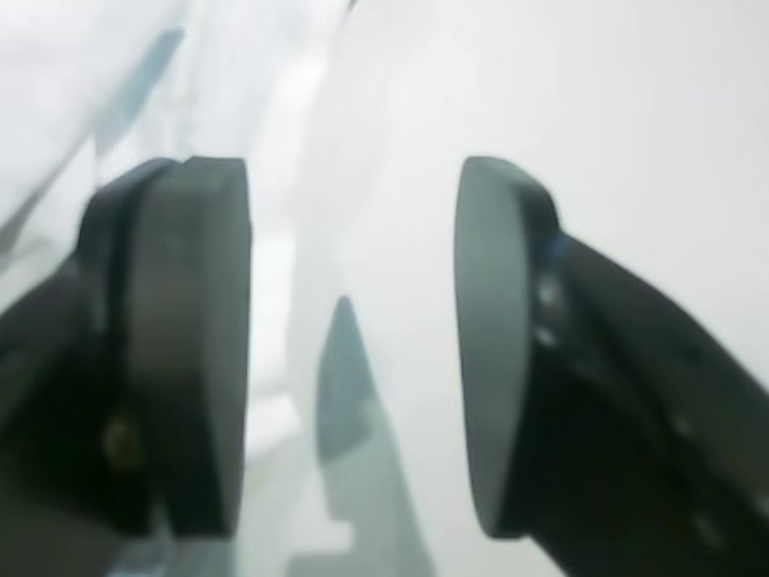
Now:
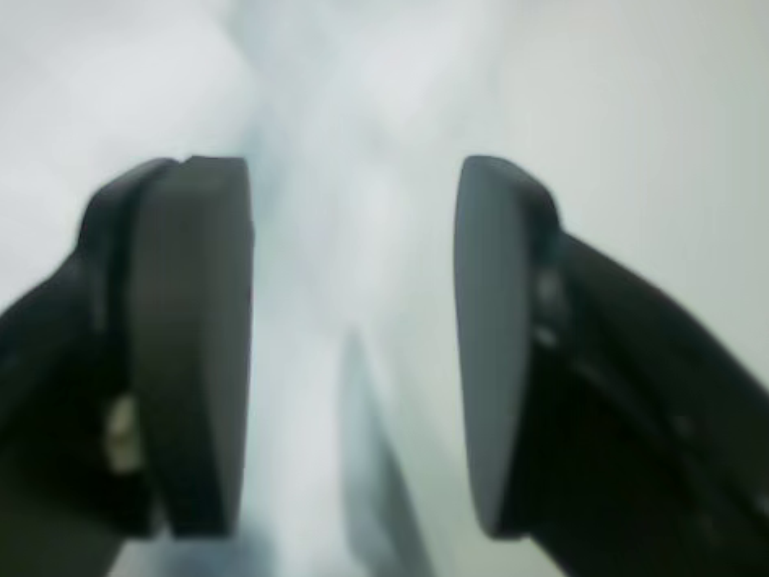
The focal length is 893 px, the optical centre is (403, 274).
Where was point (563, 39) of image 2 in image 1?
out of view
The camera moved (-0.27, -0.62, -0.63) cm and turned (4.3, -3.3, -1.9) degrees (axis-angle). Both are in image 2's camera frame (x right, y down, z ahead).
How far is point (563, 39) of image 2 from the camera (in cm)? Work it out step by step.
Match in image 1: out of view, so can't triangulate
Depth ~ 21.0 cm
